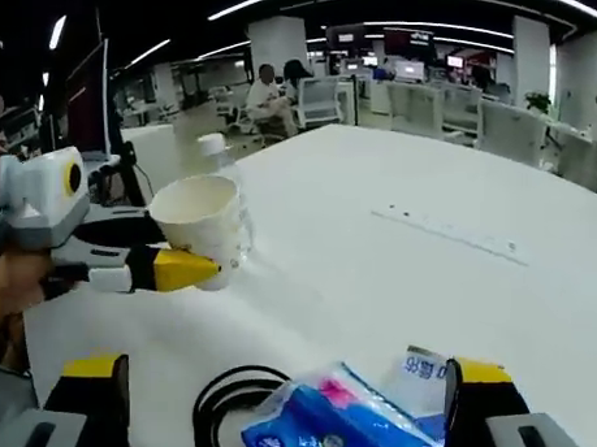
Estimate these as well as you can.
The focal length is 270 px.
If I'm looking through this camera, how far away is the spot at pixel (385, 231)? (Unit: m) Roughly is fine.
0.42 m

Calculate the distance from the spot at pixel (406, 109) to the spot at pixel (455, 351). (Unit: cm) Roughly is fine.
192 cm

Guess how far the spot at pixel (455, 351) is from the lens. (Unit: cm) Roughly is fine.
23 cm

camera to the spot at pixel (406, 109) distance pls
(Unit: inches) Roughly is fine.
70 in

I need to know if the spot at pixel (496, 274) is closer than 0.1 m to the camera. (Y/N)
N

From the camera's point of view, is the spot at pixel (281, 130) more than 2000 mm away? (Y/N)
Y

